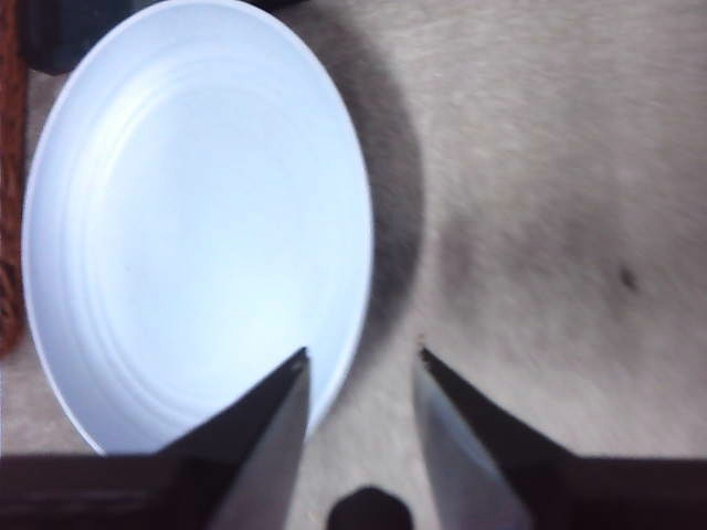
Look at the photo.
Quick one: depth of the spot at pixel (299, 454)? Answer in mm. 115 millimeters.
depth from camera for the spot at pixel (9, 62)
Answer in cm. 27 centimeters.
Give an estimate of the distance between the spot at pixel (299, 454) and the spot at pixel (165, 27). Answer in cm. 18 centimeters.
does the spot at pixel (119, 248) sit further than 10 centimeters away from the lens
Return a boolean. True
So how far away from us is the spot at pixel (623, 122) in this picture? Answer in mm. 148 millimeters.
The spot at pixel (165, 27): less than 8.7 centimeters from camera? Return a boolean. False
